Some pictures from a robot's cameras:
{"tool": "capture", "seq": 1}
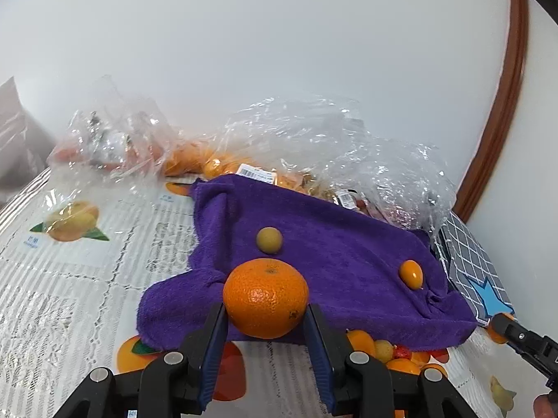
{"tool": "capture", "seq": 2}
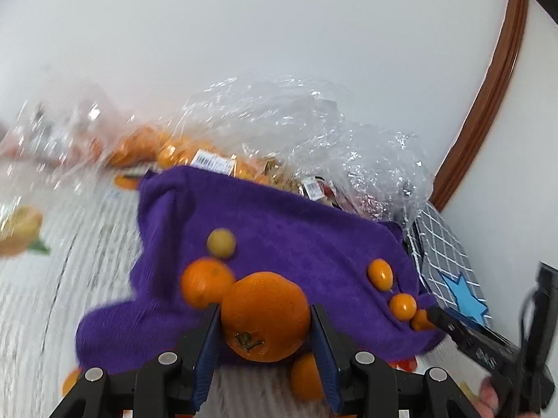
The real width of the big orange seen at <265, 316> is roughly 40 millimetres.
